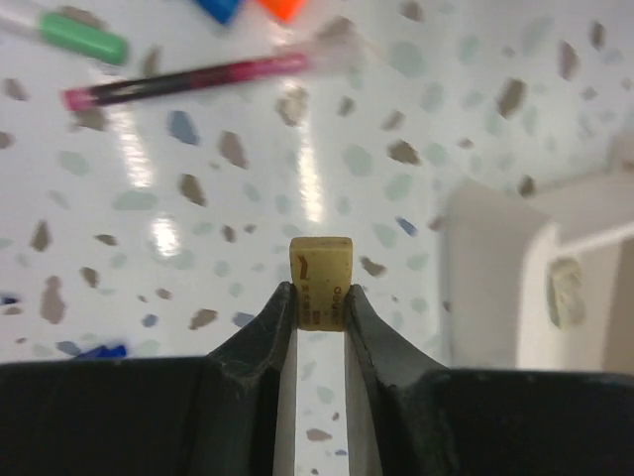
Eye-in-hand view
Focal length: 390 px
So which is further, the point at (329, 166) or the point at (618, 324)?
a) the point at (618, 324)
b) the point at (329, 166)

a

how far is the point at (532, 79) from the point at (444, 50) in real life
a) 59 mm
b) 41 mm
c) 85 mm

a

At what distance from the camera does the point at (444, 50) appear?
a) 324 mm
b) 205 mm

b

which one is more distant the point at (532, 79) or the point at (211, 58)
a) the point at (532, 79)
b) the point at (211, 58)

a

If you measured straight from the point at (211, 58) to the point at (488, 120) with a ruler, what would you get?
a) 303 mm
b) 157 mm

b

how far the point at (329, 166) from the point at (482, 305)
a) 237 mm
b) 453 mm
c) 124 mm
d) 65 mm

c

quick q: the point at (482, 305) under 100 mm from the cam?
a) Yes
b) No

b

